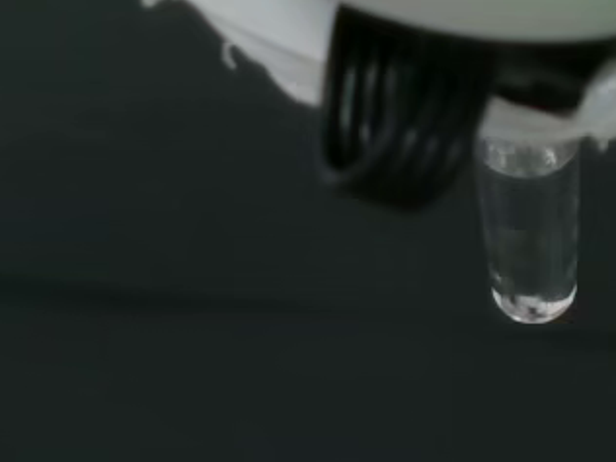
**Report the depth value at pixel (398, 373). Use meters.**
0.50 meters

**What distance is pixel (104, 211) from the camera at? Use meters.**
0.59 meters

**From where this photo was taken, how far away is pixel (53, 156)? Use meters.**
0.63 meters

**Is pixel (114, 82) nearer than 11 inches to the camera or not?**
no

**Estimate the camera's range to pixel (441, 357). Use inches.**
20 inches

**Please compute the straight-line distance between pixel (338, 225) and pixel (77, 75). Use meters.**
0.20 meters

